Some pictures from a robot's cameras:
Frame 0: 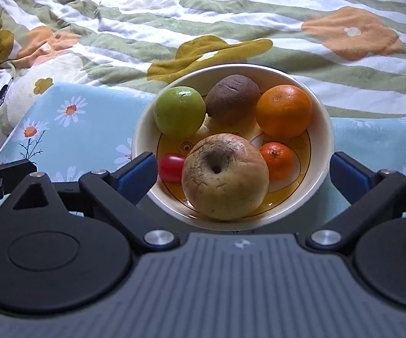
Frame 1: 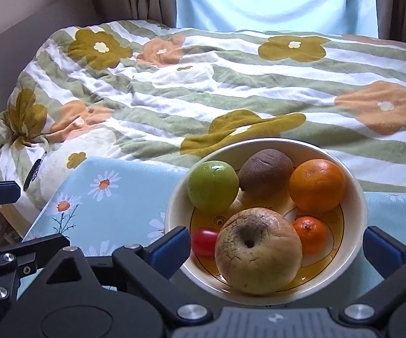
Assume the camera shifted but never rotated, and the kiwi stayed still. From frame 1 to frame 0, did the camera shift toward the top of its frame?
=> no
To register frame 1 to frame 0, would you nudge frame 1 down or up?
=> up
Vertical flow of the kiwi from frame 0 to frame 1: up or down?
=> down
